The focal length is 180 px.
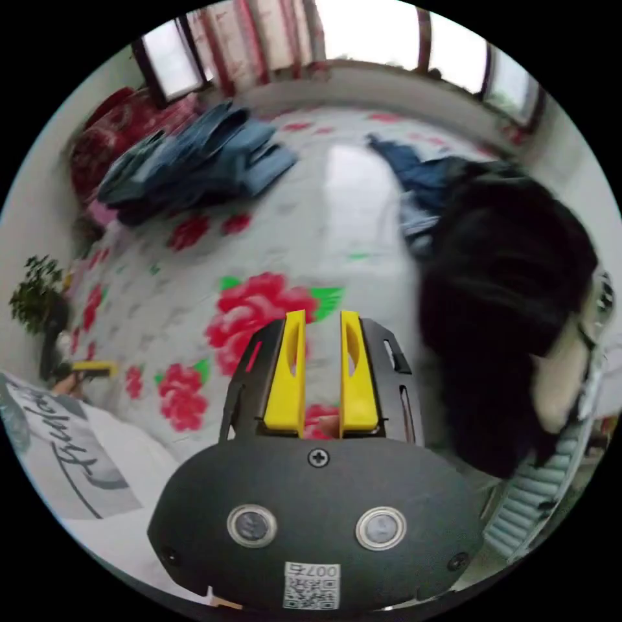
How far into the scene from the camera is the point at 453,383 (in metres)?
0.226

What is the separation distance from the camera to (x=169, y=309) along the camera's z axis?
13.64 inches

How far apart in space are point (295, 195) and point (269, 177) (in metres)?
0.090

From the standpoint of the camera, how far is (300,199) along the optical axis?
1.318 feet

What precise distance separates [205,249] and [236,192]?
0.162 metres

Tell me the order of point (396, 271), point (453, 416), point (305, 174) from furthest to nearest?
point (305, 174)
point (396, 271)
point (453, 416)

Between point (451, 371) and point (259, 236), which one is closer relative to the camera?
point (451, 371)

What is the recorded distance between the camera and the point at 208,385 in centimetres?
29.1

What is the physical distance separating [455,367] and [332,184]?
1.653 feet

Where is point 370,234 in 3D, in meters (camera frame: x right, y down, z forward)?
(0.126, -0.177, 0.351)

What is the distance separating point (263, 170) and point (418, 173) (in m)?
0.422

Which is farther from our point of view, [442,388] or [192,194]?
[192,194]

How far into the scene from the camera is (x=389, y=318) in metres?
0.297

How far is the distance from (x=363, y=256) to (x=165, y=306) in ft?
1.508

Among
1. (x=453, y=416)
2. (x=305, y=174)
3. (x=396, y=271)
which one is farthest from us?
(x=305, y=174)

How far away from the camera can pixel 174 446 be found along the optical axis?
0.258 m

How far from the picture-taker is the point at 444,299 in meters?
0.243

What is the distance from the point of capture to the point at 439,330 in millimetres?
255

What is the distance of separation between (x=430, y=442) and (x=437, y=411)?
56 mm

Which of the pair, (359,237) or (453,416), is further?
(359,237)

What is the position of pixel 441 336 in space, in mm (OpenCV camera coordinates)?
(214, 31, 252)

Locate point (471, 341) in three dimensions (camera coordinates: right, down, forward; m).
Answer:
(0.215, 0.032, 0.186)

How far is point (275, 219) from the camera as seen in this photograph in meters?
0.388
